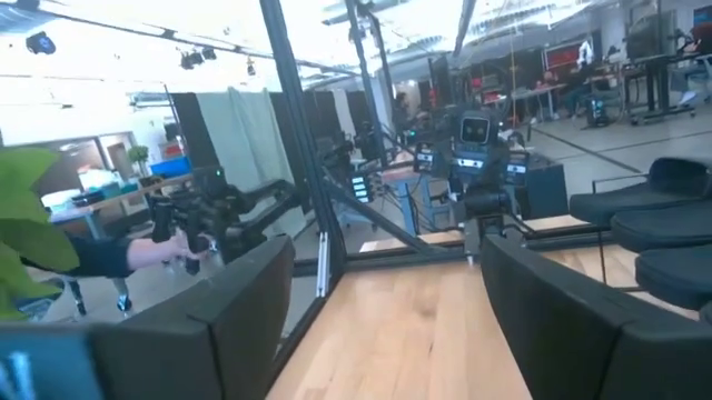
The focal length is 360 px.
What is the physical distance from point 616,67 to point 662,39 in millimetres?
568

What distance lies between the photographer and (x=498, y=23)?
184.20 inches

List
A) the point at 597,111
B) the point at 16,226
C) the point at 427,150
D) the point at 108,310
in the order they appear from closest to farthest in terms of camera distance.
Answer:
the point at 16,226 < the point at 427,150 < the point at 108,310 < the point at 597,111

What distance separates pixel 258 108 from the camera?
353.8 cm

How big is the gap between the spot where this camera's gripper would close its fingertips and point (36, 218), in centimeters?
17.7

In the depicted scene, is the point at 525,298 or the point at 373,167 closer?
the point at 525,298

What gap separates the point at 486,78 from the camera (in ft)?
15.902

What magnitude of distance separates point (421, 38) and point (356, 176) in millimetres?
3078

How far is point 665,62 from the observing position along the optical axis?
4603 mm

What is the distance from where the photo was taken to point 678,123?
4364 millimetres

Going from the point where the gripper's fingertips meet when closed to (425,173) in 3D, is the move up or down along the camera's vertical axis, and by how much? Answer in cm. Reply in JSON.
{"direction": "up", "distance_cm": 6.0}

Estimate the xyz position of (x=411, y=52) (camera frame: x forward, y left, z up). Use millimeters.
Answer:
(4420, -691, 1776)

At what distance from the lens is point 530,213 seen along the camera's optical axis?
7.896 ft

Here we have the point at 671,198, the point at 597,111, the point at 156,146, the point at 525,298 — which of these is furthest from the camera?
the point at 597,111

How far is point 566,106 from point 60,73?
19.114ft

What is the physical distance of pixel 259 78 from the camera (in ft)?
14.104

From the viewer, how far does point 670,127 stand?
434.7cm

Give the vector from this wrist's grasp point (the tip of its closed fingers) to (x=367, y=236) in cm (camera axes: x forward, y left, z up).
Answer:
(83.1, -2.3, -8.1)

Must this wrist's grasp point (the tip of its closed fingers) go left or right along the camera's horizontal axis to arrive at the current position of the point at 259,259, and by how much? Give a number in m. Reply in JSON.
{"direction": "left", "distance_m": 0.033}

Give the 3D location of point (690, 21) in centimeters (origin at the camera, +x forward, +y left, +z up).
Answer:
(446.6, -416.3, 218.3)

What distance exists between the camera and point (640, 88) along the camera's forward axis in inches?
185.87

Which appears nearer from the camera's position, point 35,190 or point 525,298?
point 525,298

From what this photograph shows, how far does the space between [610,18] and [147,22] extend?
17.451 feet

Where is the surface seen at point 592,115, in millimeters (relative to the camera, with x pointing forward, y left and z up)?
(4821, -3194, 1112)

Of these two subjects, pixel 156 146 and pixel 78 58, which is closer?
pixel 78 58

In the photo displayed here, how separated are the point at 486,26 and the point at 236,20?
3123 mm

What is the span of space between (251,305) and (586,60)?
5853 millimetres
